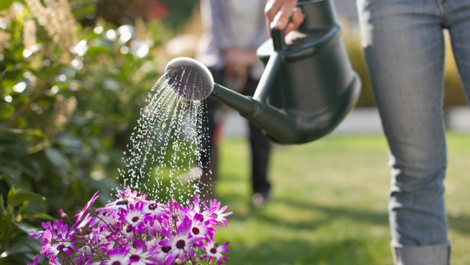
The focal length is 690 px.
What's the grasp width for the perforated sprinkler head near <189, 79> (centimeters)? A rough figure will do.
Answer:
roughly 9 centimeters
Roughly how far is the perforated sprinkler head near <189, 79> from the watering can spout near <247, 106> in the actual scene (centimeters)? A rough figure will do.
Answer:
roughly 14 centimeters
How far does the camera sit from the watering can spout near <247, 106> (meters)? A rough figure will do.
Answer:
roughly 1.33 meters
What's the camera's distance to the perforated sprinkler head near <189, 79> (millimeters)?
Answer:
roughly 1250 millimeters
